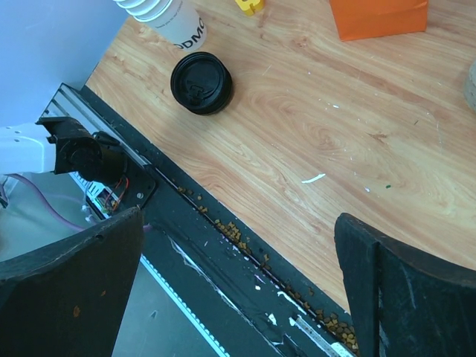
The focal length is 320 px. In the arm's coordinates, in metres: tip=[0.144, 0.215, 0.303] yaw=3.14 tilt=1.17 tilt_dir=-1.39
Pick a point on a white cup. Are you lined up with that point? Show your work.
White cup: pixel (169, 15)
Spot straight below the gripper: (341, 243)
Error right in the image ~ -0.216 m
Error up in the image ~ 0.347 m
Image right, in the arm's axes = (cos(yaw), sin(yaw)) = (cos(3.14), sin(3.14)) = (-1.000, 0.002)
Image up, in the arm's axes = (-sin(yaw), cos(yaw)) = (-0.002, -1.000)
Move = error right * image right + error up * image up = -0.216 * (-1.000, 0.002) + 0.347 * (-0.002, -1.000) = (0.215, -0.347) m
Target = tip + move = (0.144, 0.215) + (0.215, -0.347) = (0.359, -0.132) m
Length of the move = sqrt(0.215**2 + (-0.347)**2) = 0.408 m
Lined up (within 0.02 m)? 0.408 >= 0.02, so no
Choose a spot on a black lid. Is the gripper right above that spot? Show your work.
Black lid: pixel (200, 76)
Spot straight below the gripper: (341, 243)
Error right in the image ~ -0.192 m
Error up in the image ~ 0.265 m
Image right, in the arm's axes = (cos(yaw), sin(yaw)) = (cos(3.14), sin(3.14)) = (-1.000, 0.002)
Image up, in the arm's axes = (-sin(yaw), cos(yaw)) = (-0.002, -1.000)
Move = error right * image right + error up * image up = -0.192 * (-1.000, 0.002) + 0.265 * (-0.002, -1.000) = (0.191, -0.265) m
Target = tip + move = (0.144, 0.215) + (0.191, -0.265) = (0.335, -0.050) m
Length of the move = sqrt(0.191**2 + (-0.265)**2) = 0.327 m
Lined up (within 0.02 m)? 0.327 >= 0.02, so no
